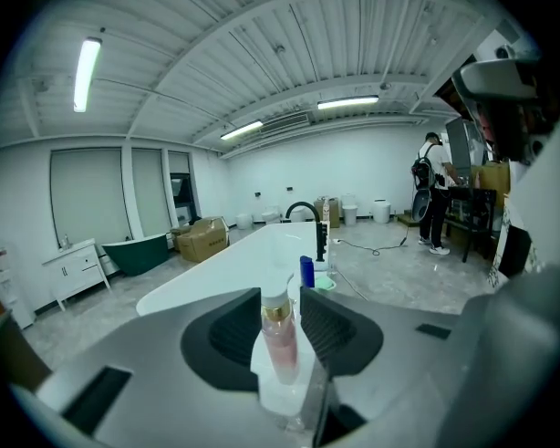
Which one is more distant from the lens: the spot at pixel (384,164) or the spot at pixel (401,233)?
the spot at pixel (384,164)

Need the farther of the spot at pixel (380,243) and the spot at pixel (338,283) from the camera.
the spot at pixel (380,243)

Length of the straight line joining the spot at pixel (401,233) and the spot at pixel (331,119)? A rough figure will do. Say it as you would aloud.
three hundred thirty-three centimetres

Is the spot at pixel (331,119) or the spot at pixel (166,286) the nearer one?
the spot at pixel (166,286)

